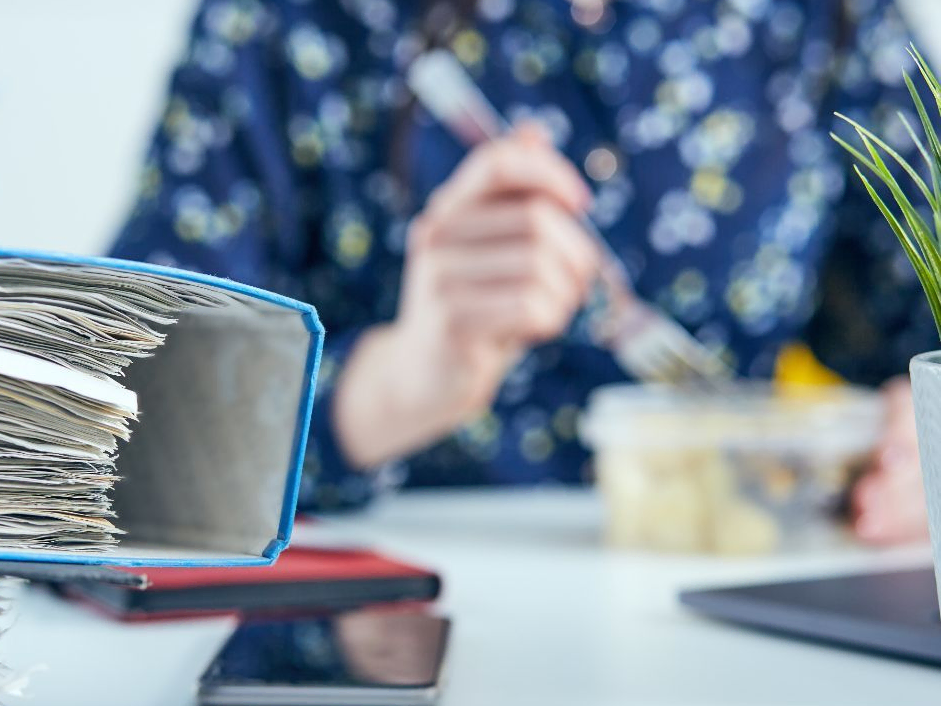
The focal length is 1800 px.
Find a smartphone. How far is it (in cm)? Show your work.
Position in the image: (331, 662)
Endpoints: (201, 677), (444, 653)
Span in the image = √((444 − 201)² + (677 − 653)²) = 244 px
True span ≈ 7.2 cm
Depth = focal length × true span / span in the image = 1800 × 7.2 / 244 = 53.1 cm
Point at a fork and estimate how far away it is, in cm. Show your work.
Position in the image: (613, 282)
Endpoints: (418, 58), (693, 384)
Span in the image = √((693 − 418)² + (384 − 58)²) = 426 px
True span ≈ 20.5 cm
Depth = focal length × true span / span in the image = 1800 × 20.5 / 426 = 86.6 cm
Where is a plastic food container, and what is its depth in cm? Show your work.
Position in the image: (727, 463)
Endpoints: (597, 472), (870, 453)
Span in the image = √((870 − 597)² + (472 − 453)²) = 274 px
True span ≈ 11.5 cm
Depth = focal length × true span / span in the image = 1800 × 11.5 / 274 = 75.5 cm
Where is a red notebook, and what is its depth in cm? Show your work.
Position in the image: (266, 586)
Endpoints: (62, 592), (436, 576)
Span in the image = √((436 − 62)² + (592 − 576)²) = 374 px
True span ≈ 12.8 cm
Depth = focal length × true span / span in the image = 1800 × 12.8 / 374 = 61.6 cm
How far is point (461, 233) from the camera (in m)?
0.866
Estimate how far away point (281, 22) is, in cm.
107.8
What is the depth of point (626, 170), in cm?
106.4
